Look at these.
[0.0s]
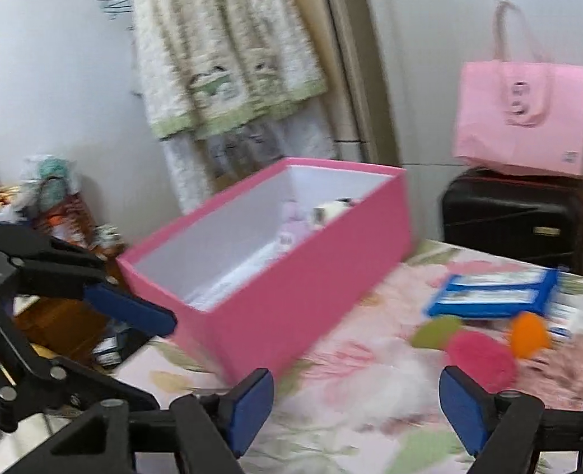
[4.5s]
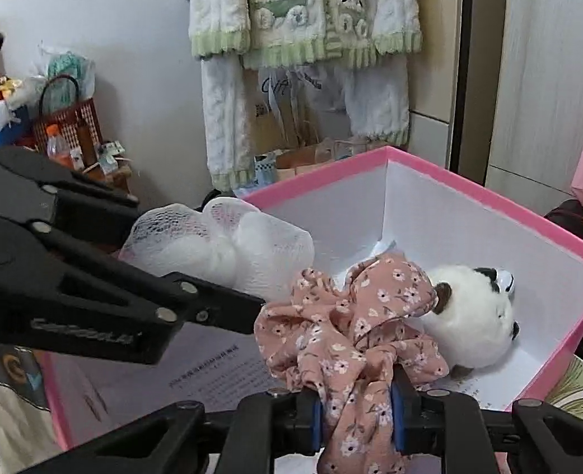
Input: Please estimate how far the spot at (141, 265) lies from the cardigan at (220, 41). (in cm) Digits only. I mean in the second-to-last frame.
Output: 85.4
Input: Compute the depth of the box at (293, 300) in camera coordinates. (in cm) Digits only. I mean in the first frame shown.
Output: 37.9
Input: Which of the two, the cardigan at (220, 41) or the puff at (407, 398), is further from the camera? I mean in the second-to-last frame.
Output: cardigan
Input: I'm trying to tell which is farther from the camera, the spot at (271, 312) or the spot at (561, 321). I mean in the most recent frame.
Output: spot at (561, 321)
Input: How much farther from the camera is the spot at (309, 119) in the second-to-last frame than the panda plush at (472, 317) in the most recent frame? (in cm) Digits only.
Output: 116.6
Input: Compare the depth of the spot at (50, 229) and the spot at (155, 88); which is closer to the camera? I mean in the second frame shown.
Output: spot at (50, 229)
